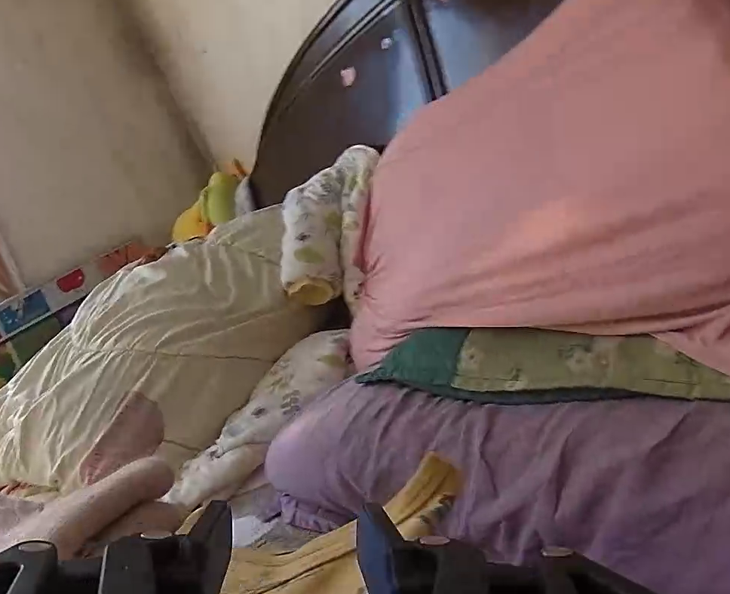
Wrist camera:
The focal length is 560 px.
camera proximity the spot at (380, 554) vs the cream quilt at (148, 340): spot at (380, 554)
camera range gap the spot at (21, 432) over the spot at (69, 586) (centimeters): 57
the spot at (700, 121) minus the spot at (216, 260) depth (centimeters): -53
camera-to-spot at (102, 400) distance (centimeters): 61
